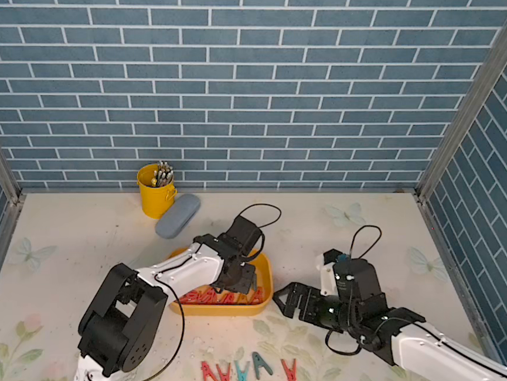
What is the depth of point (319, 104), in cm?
105.2
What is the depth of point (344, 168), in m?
1.22
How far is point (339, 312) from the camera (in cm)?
73.8
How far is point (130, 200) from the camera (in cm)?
121.0
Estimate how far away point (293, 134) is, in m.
1.11
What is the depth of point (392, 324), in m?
0.63
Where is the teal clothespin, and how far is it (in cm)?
(259, 363), 90.7 cm
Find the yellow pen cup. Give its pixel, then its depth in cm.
(158, 192), 109.5 cm
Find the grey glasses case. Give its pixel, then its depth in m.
(176, 219), 1.138 m
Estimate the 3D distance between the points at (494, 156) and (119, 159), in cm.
91.7
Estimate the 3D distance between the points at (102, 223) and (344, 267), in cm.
68.8
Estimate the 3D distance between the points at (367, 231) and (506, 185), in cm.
48.9
